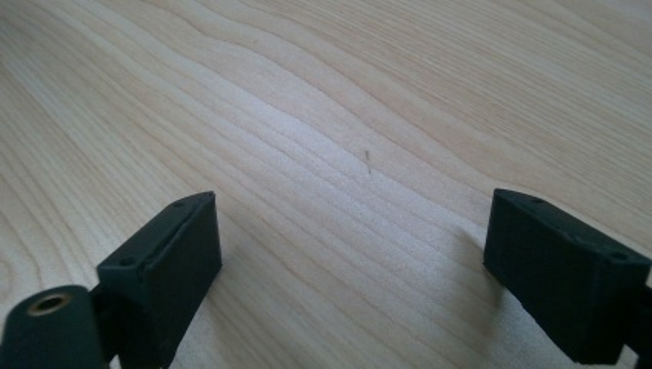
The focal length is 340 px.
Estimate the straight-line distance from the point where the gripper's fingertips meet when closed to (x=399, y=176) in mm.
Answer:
19

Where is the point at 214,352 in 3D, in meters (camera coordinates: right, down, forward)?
(-0.029, 0.045, 0.088)

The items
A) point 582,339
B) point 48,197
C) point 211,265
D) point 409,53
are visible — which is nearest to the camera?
point 582,339

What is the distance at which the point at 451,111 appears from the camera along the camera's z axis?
0.127 metres

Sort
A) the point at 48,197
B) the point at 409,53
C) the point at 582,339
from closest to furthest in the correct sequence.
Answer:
1. the point at 582,339
2. the point at 48,197
3. the point at 409,53

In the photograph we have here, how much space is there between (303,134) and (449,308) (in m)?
0.074

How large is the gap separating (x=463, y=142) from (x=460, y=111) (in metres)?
0.015

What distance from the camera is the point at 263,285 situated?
0.316 ft

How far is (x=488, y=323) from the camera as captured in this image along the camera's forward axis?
0.093 meters

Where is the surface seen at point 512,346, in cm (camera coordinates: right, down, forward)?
(5.1, 4.4, 9.0)

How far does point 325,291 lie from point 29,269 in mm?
87

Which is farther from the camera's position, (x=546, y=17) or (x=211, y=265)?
(x=546, y=17)

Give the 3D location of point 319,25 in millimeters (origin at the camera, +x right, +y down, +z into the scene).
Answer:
(-3, -73, 153)

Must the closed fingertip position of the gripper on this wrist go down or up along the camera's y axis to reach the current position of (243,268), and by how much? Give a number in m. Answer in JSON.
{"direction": "down", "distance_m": 0.018}

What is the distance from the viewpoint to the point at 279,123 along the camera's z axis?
0.405 feet

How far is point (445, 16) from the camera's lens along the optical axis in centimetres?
15.7

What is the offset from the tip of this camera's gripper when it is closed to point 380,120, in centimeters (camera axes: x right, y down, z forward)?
(1.2, -3.0, 1.3)

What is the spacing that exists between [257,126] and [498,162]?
0.087 m

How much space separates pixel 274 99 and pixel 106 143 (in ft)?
0.204

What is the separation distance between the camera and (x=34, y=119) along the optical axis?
0.406ft

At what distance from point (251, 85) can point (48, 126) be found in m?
0.076

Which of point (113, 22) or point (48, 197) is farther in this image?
point (113, 22)

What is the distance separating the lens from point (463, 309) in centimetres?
9.4

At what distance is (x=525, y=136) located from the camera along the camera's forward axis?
0.122 meters

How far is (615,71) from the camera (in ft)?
0.455

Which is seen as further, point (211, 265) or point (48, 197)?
point (48, 197)

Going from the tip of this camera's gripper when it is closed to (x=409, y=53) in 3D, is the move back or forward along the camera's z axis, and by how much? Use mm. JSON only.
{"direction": "forward", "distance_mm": 31}
